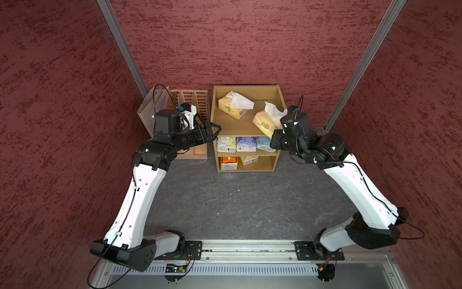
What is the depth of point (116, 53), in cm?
81.2
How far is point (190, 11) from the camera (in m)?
0.741
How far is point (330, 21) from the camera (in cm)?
76.7
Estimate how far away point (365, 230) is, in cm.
43.5
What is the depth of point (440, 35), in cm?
57.8
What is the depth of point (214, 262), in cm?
73.2
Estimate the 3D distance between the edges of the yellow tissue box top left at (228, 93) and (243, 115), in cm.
13.2
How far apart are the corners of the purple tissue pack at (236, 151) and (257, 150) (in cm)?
10.5
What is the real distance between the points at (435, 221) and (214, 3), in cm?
114.4
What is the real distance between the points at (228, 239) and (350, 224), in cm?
51.2
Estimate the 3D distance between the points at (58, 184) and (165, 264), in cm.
49.3
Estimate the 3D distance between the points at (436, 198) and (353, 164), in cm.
46.6
